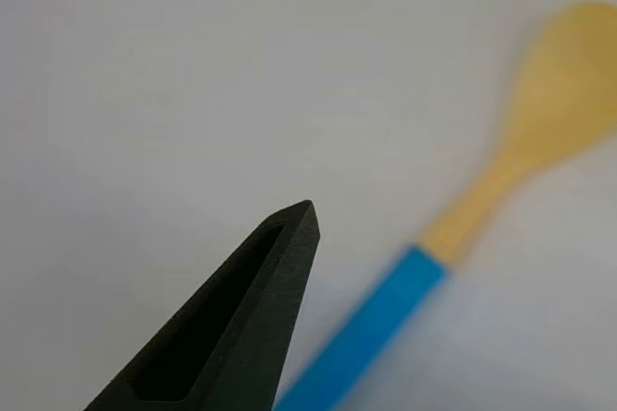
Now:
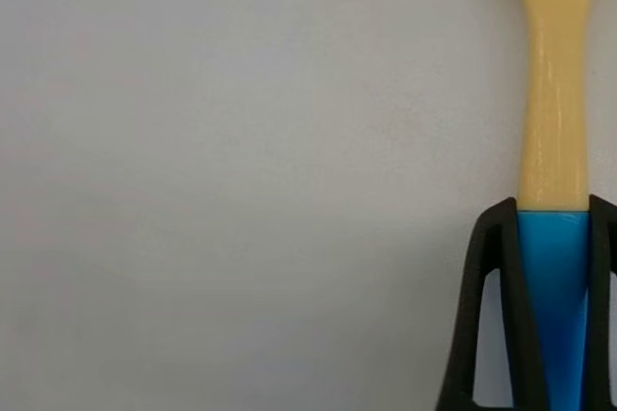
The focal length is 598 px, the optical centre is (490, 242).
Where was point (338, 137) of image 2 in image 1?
[242, 190]
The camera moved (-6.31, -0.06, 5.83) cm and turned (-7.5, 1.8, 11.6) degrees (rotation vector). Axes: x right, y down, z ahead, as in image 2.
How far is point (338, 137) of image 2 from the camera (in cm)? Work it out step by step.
Match in image 1: (242, 190)
Lens distortion: small
Corrected for the turn = (242, 190) rotated by (7.5, -1.8, -11.6) degrees = (202, 164)
Parallax in x = 202 − 338 = -136 px
Pixels from centre = 202 − 490 = -288 px
Depth = (focal length × move right − pixels from centre × move ahead) ÷ parallax = (598 × (-6.31) − (-288) × 5.83) ÷ (-136) = (-3773.38 − (-1679.04)) ÷ (-136) = -2094.34 ÷ (-136) = 15.4 cm
